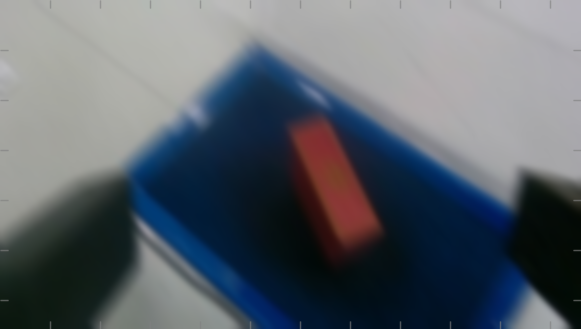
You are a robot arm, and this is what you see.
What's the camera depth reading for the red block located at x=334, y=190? 3.7 inches
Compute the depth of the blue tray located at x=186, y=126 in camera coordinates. 5.8 inches
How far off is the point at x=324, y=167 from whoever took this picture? 3.8 inches
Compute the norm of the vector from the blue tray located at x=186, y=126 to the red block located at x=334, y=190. 3.0 inches
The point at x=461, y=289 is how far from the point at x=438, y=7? 5.4 inches
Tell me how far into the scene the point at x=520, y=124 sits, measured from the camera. 6.5 inches
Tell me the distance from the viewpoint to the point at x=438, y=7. 7.5 inches
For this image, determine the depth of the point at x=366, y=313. 4.8 inches
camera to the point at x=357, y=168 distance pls 5.5 inches
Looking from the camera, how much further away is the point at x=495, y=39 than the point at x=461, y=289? 2.3 inches
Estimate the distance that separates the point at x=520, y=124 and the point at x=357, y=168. 3.1 inches
